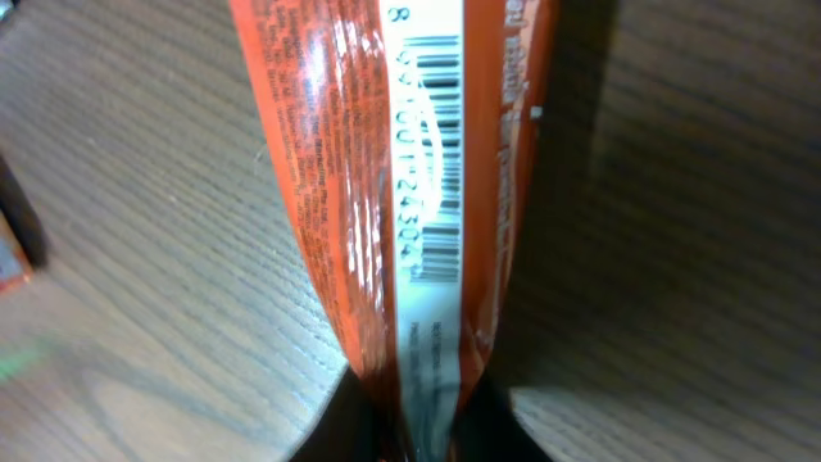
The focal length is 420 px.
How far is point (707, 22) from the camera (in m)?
0.060
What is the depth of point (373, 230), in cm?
6.5
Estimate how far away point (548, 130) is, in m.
0.072
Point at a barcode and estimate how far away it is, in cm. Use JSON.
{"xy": [438, 50], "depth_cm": 5.6}
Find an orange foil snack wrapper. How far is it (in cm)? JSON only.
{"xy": [398, 82], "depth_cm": 5.8}
